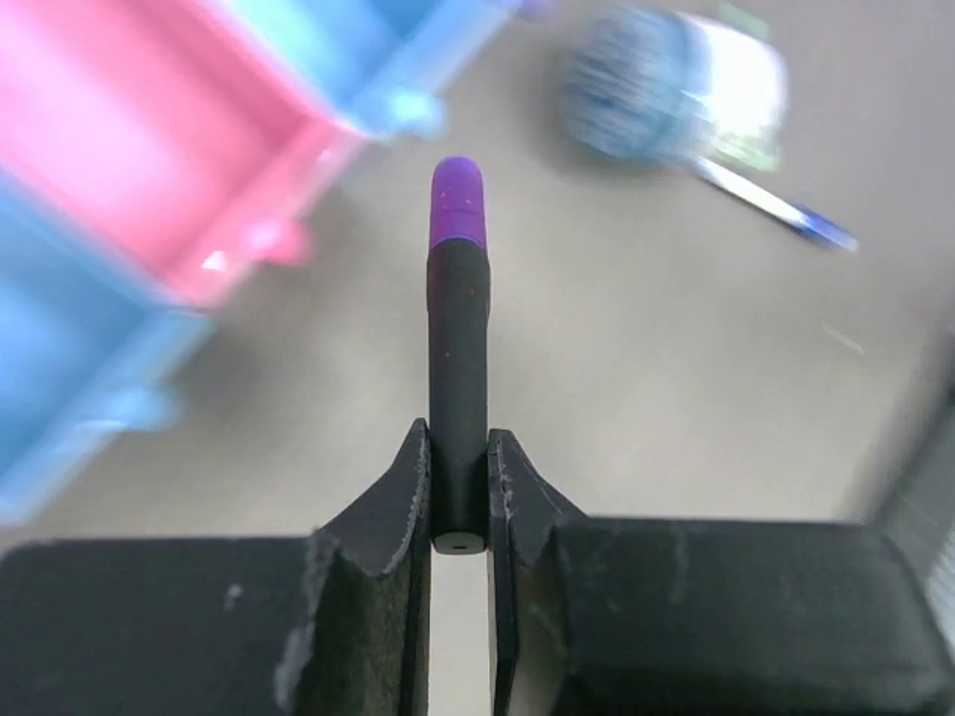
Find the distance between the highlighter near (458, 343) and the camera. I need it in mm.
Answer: ~132 mm
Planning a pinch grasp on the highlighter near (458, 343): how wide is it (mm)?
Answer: ~13 mm
